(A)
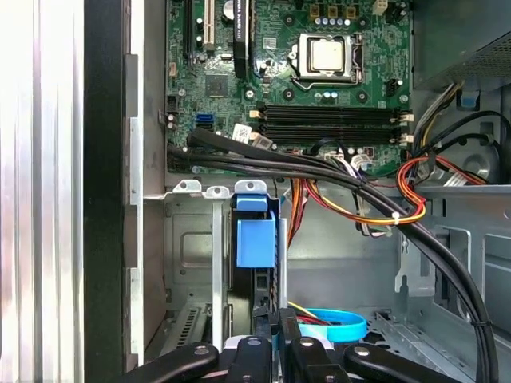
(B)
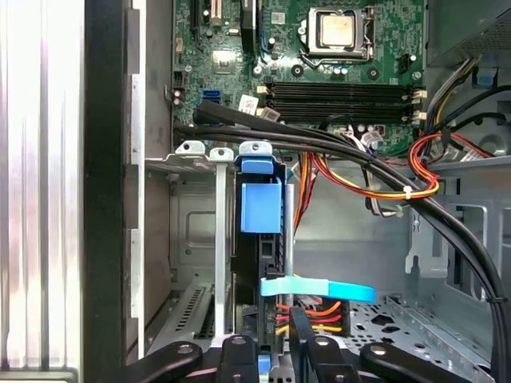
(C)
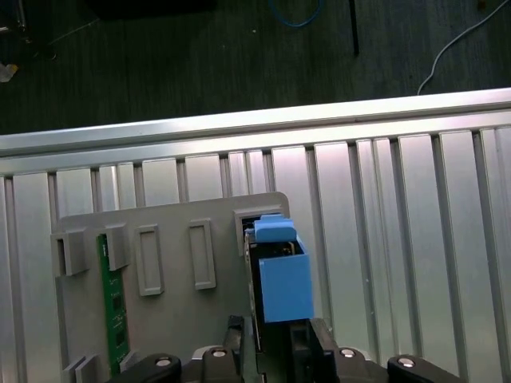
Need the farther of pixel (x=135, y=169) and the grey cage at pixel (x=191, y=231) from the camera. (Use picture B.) The grey cage at pixel (x=191, y=231).
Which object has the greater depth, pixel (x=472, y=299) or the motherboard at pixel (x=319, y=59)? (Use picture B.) The motherboard at pixel (x=319, y=59).
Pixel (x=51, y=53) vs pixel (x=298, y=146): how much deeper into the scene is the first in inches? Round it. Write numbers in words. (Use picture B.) Three inches.
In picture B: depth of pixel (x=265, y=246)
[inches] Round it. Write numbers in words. Seven inches.
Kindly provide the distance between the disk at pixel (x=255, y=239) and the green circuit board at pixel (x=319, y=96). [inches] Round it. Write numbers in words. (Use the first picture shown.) Eight inches.
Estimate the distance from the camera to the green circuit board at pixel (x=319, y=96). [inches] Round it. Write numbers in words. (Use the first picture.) Twelve inches.
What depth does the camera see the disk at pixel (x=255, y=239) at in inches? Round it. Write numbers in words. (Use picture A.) Seven inches.
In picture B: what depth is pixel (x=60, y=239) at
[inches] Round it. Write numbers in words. Thirteen inches.
